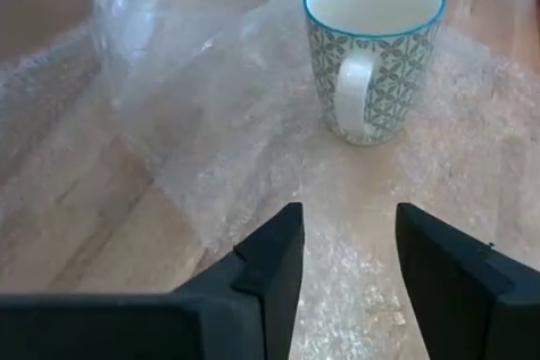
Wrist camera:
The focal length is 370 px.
(1) Along the line the hand is pointing, how far ahead of the fingertips does the mug located at <375, 1> lie (meters)? Format: JSON
Solution: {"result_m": 0.181}
(2) Along the line the hand is pointing, how far ahead of the fingertips does the handle located at <357, 65> lie (meters)? Format: JSON
Solution: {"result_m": 0.129}
(3) Move the jaws to point at the handle located at <357, 65>: how far each way (meters)? Format: JSON Count right and down as positive.
Solution: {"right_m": 0.012, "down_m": -0.033}
